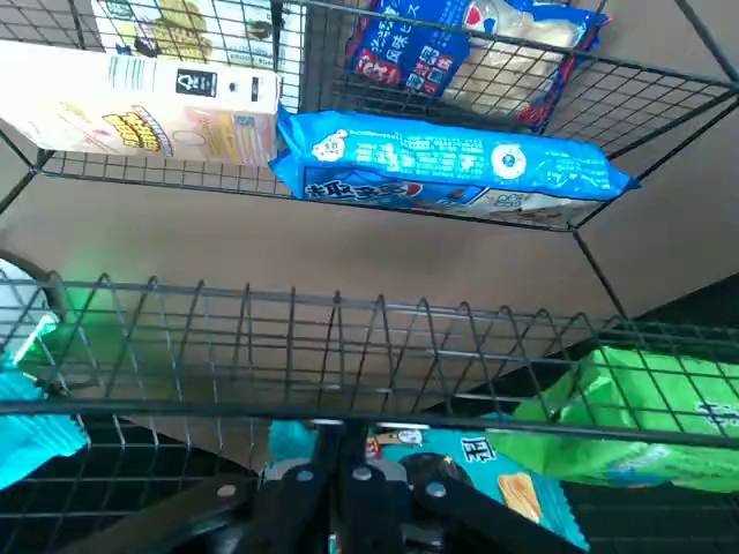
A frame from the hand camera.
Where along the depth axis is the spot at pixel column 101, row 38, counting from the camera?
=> The spot at pixel column 101, row 38 has a depth from the camera of 37.4 cm.
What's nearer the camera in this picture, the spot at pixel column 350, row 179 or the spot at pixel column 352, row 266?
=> Of the spot at pixel column 350, row 179 and the spot at pixel column 352, row 266, the camera is closer to the spot at pixel column 350, row 179.
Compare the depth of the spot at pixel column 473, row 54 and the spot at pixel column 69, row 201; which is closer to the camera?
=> Depth-wise, of the spot at pixel column 473, row 54 and the spot at pixel column 69, row 201, the nearer is the spot at pixel column 473, row 54.
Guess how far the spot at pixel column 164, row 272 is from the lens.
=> The spot at pixel column 164, row 272 has a depth from the camera of 57.8 cm.
